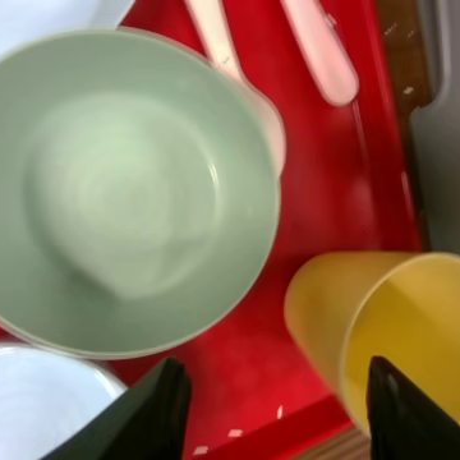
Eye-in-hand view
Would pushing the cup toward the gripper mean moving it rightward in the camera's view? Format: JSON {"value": "no"}
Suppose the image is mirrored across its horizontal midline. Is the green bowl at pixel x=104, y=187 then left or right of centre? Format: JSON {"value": "left"}
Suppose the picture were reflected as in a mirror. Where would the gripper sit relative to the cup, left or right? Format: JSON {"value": "right"}
